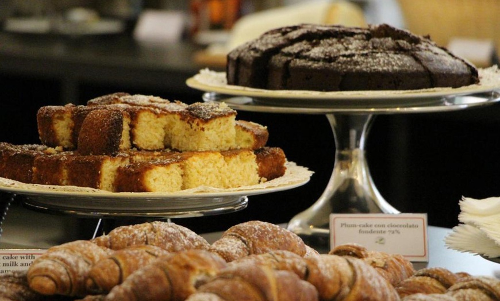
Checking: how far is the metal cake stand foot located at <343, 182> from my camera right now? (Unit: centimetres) Measured from the camera, the metal cake stand foot located at <343, 182> is 138.1 cm away.
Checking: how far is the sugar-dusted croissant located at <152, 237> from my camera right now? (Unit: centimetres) Measured from the camera, the sugar-dusted croissant located at <152, 237> is 99.6 cm away.
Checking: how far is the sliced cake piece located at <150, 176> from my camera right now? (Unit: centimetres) Measured from the camera, the sliced cake piece located at <150, 176> is 113.5 cm away.
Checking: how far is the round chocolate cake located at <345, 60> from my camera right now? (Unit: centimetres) Measured from the camera, the round chocolate cake located at <345, 60> is 133.2 cm away.
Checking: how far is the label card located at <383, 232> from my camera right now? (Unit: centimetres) Measured from the camera, the label card located at <383, 232> is 123.8 cm away.
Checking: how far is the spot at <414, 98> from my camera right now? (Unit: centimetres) Measured from the camera, the spot at <414, 98> is 127.4 cm away.
